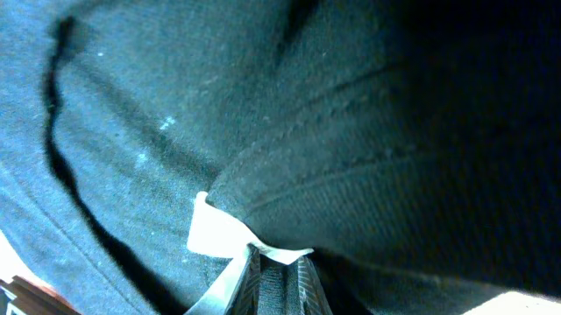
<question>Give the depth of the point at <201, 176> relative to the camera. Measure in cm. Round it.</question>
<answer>11 cm</answer>
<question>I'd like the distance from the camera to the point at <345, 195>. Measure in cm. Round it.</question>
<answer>9 cm</answer>
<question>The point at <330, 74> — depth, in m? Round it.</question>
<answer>0.08 m</answer>
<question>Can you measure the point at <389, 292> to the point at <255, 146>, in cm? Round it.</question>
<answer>7 cm</answer>
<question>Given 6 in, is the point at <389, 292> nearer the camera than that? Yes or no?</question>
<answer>yes</answer>
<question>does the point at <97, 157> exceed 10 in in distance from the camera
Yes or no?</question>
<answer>no</answer>
